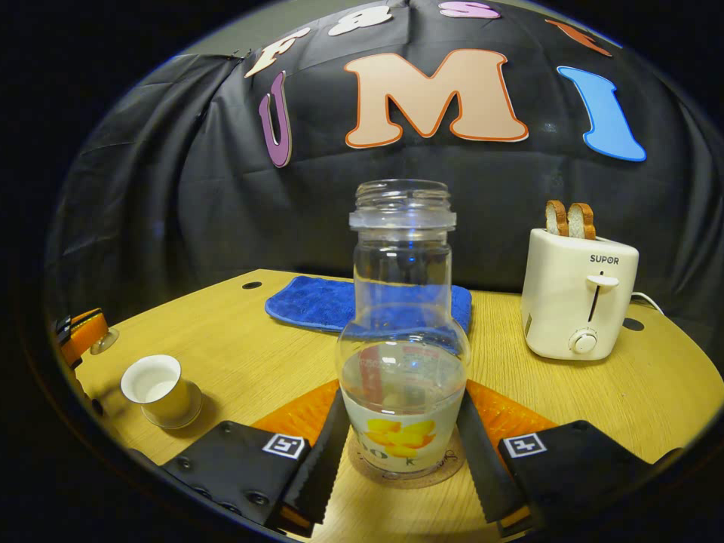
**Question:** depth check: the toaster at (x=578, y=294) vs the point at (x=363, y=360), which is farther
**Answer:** the toaster at (x=578, y=294)

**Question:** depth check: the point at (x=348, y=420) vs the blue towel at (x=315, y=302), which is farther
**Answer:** the blue towel at (x=315, y=302)

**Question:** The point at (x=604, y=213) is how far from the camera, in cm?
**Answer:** Depth: 26.8 centimetres.

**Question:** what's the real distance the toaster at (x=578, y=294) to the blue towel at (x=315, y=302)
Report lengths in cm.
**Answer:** My estimate is 36.8 centimetres.

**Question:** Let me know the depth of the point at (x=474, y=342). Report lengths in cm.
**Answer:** Estimated at 27.2 centimetres.

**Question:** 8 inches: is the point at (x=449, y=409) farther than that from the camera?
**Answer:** No.

